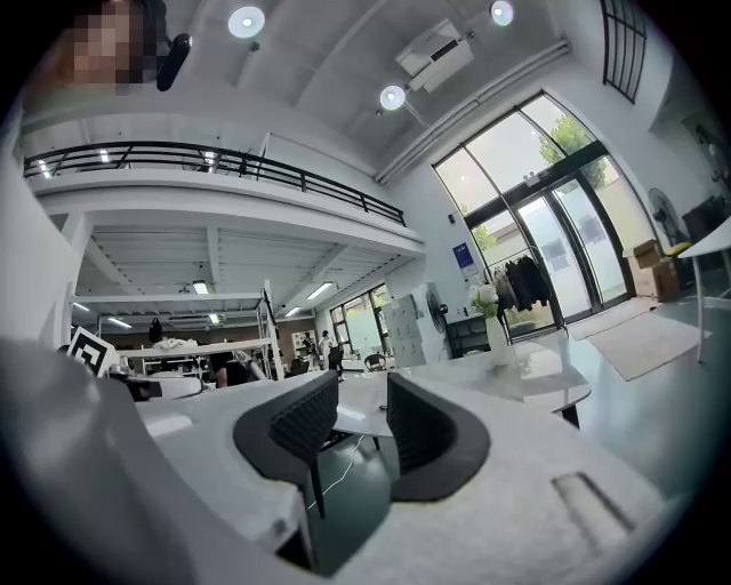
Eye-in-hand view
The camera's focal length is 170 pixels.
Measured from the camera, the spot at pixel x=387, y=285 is 468 centimeters away.
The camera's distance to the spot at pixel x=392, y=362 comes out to 444 centimeters.
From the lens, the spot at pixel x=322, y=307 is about 585 centimeters away.
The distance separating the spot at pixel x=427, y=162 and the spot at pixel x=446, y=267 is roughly 274 centimeters.
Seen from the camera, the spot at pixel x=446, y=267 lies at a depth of 347 centimeters.
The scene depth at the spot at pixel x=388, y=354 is 494 centimeters.
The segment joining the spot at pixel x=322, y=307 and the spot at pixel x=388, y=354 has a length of 268 centimeters.
